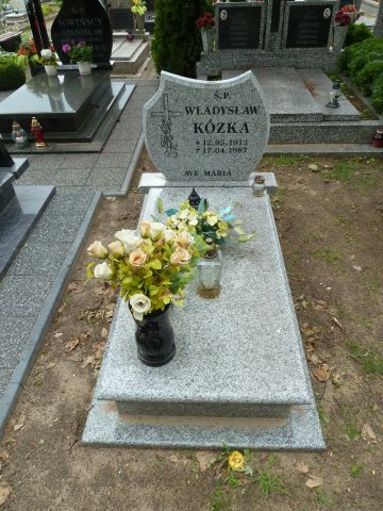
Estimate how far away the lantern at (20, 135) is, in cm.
332.3
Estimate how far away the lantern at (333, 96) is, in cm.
315.7
